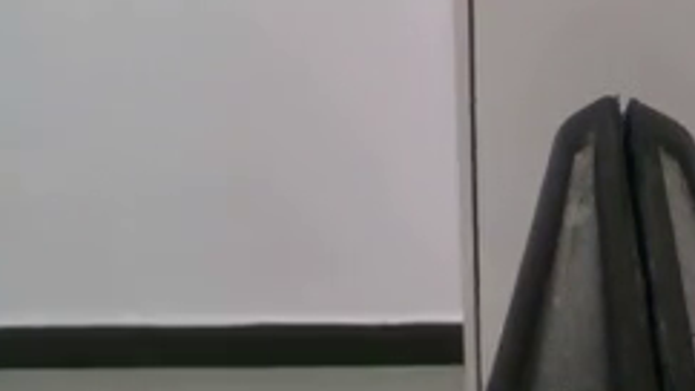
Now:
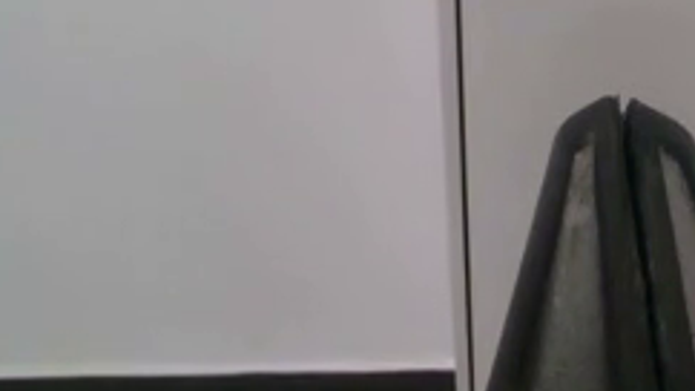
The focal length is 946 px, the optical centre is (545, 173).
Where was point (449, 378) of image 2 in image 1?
[458, 331]
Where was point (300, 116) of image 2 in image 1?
[318, 74]
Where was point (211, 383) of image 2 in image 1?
[229, 334]
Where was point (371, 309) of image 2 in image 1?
[382, 263]
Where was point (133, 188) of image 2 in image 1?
[160, 142]
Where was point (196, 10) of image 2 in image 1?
out of view
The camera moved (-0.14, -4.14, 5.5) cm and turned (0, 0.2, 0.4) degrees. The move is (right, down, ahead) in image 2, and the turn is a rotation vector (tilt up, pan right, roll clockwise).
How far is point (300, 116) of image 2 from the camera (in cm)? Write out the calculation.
In image 1: (318, 74)
Lens distortion: small
Without the rotation = (318, 74) rotated by (0, -0.2, -0.4) degrees = (314, 76)
Shift in y = 76 - 116 = -40 px
Pixels from centre = 76 - 173 = -97 px
Depth = (focal length * move down - pixels from centre * move ahead) / shift = (946 * (-4.14) - (-97) * 5.5) / (-40) = (-3916.44 - (-533.5)) / (-40) = -3382.94 / (-40) = 84.6 cm
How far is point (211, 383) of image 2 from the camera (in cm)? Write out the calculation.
In image 1: (229, 334)
Lens distortion: small
Without the rotation = (229, 334) rotated by (0, -0.2, -0.4) degrees = (226, 336)
Shift in y = 336 - 383 = -47 px
Pixels from centre = 336 - 173 = 163 px
Depth = (focal length * move down - pixels from centre * move ahead) / shift = (946 * (-4.14) - 163 * 5.5) / (-47) = (-3916.44 - 896.5) / (-47) = -4812.94 / (-47) = 102.4 cm
